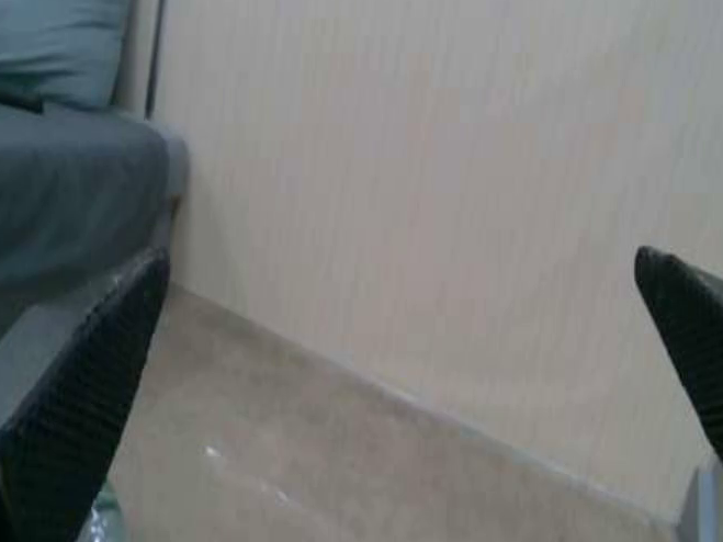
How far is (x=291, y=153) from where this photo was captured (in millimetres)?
1175

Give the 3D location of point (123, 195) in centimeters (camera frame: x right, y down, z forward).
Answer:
(-47.4, -11.3, 105.2)

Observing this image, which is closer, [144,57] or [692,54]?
[692,54]

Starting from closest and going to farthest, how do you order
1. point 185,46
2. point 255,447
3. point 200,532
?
1. point 200,532
2. point 255,447
3. point 185,46

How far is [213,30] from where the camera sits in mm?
1184

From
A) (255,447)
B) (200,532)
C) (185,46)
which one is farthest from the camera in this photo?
(185,46)

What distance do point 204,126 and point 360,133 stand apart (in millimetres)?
378

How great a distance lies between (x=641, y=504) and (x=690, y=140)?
21.26 inches

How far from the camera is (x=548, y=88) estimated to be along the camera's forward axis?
39.53 inches

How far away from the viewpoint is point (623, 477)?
3.548ft

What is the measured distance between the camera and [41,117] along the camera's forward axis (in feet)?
3.202

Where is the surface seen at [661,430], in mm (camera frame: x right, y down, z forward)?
(582, 231, 1046)

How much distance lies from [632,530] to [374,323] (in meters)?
0.583

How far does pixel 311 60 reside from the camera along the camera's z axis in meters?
1.129

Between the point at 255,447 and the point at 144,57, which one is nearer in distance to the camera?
the point at 255,447

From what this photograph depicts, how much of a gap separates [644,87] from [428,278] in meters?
0.487

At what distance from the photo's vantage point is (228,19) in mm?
1169

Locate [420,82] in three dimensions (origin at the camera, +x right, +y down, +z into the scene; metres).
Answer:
(0.122, -0.288, 1.072)

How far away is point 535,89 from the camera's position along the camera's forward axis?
101.0 centimetres

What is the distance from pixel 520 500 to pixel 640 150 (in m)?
0.533

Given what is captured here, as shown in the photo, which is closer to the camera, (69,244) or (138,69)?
(69,244)

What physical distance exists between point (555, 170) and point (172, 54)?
0.871 meters

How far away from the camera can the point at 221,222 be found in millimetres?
1251
